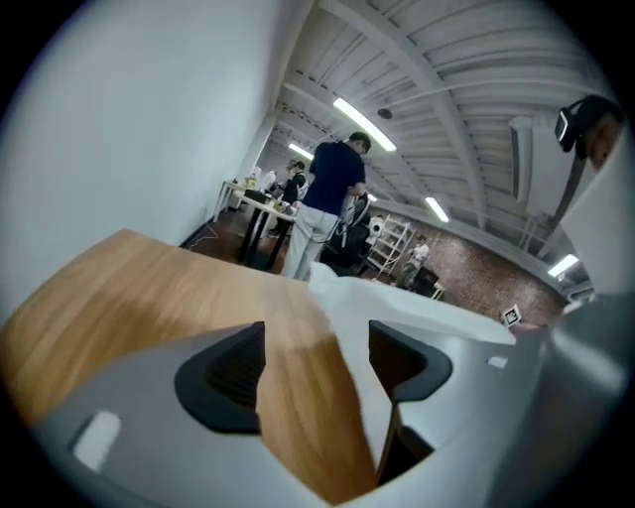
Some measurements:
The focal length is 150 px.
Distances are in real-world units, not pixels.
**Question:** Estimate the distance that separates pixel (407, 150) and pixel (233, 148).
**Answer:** About 3.36m

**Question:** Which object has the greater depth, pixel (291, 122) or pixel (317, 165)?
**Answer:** Pixel (291, 122)

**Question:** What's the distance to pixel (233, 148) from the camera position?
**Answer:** About 1.83m

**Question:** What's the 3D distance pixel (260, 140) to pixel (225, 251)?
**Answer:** About 2.96m

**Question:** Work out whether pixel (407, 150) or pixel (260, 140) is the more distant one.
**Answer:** Pixel (260, 140)

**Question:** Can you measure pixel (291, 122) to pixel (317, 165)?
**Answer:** About 3.47m

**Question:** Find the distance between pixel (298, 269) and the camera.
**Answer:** About 1.68m

